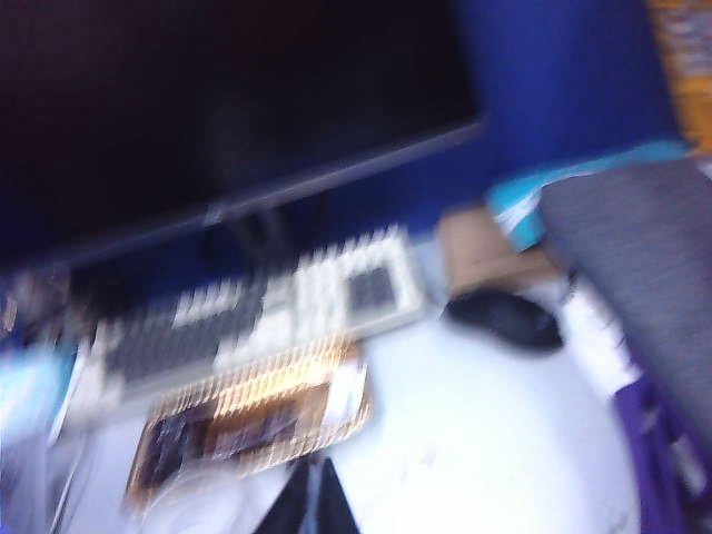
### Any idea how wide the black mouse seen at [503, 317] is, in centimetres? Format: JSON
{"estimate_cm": 4.7}

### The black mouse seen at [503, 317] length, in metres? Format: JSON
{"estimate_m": 0.114}

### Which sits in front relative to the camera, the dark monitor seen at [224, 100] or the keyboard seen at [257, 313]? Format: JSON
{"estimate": "dark monitor"}

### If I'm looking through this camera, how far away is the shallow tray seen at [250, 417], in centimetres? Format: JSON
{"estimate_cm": 49.0}

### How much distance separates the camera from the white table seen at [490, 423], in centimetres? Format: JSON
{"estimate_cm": 41.7}

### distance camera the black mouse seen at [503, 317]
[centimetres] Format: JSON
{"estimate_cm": 47.3}

